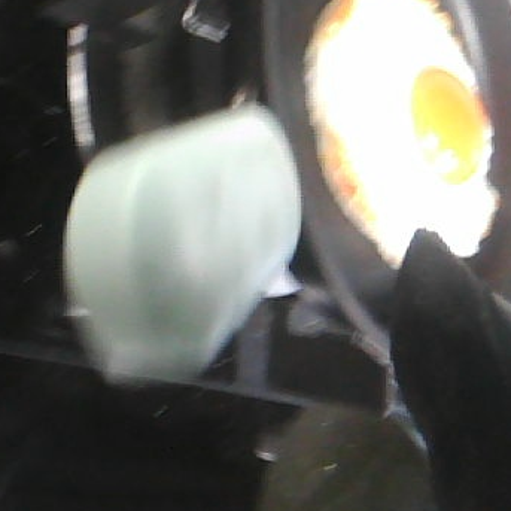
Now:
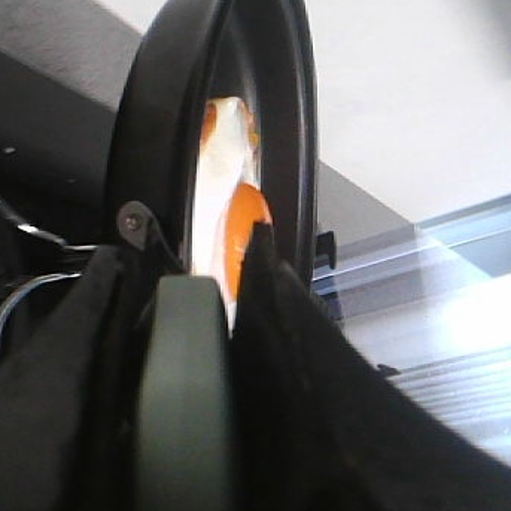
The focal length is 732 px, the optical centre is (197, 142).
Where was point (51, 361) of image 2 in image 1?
on the gripper
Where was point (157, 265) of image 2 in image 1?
moved
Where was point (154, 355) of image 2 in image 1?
moved
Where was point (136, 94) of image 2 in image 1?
moved
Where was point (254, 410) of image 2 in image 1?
on the gripper
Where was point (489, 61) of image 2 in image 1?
out of view
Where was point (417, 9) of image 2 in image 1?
out of view
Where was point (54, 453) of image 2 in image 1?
on the gripper
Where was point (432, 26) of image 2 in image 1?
out of view
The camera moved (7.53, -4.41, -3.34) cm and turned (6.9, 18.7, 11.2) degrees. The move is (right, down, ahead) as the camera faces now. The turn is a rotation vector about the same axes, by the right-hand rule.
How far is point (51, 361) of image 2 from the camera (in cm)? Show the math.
Same point in image 1: it moves with the camera, so can't triangulate
Estimated depth ≈ 7.9 cm
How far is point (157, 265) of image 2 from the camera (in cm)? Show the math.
Same point in image 1: it moved, so can't triangulate
Estimated depth ≈ 14.2 cm
